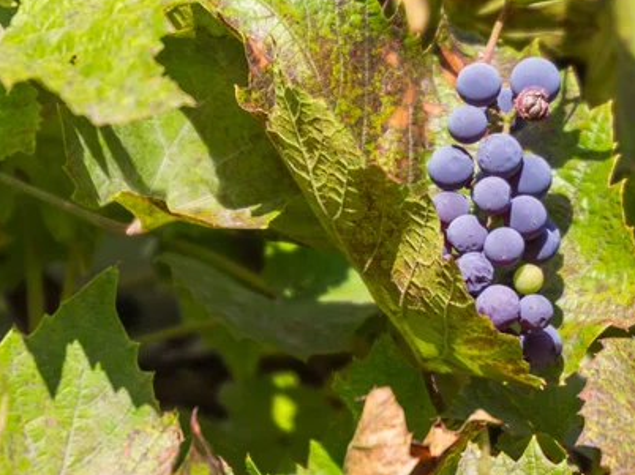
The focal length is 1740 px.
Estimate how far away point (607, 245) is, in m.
0.55
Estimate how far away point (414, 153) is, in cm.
54.8
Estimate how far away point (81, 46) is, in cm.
49.2
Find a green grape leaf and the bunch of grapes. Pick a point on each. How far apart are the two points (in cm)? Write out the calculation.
Green grape leaf: pixel (356, 141), depth ≈ 52.6 cm
Bunch of grapes: pixel (501, 199), depth ≈ 52.0 cm
Difference in the image plane ≈ 4.7 cm
Depth difference = 52.6 − 52.0 = 0.6 cm
Straight-line distance = √(difference in the image plane² + depth difference²) = √(4.7² + 0.6²) = 4.7 cm
